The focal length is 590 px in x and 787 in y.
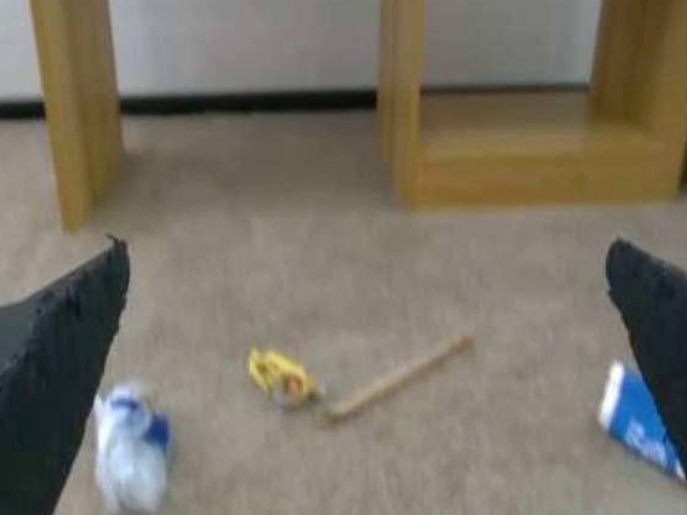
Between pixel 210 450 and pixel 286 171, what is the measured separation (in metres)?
0.723

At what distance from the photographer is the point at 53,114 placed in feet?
3.306

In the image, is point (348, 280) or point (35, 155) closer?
point (348, 280)

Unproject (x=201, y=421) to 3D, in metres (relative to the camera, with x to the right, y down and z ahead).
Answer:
(-0.171, 0.147, 0.693)

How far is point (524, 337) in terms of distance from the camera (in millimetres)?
835

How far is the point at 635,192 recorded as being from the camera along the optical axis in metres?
1.185

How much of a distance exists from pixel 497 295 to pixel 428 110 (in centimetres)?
51.8

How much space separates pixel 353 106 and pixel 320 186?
477mm

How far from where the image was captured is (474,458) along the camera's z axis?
65.8 cm

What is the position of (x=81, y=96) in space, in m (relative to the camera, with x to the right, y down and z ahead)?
(-0.507, -0.232, 1.113)

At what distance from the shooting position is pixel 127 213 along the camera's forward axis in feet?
3.739

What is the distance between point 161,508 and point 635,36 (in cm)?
122.1

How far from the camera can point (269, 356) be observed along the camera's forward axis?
748 millimetres

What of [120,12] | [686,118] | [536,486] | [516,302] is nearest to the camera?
[536,486]

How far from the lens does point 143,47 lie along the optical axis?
1.561 m

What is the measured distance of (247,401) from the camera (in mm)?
721

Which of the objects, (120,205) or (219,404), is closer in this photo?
(219,404)

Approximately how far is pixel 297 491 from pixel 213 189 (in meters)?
0.712

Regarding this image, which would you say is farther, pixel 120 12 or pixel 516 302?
pixel 120 12

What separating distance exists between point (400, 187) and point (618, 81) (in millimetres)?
580

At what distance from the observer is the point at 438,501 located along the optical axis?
0.611 metres

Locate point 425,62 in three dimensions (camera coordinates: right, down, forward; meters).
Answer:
(0.225, -0.405, 1.644)

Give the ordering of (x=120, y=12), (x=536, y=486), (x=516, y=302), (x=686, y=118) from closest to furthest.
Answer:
(x=536, y=486)
(x=516, y=302)
(x=686, y=118)
(x=120, y=12)
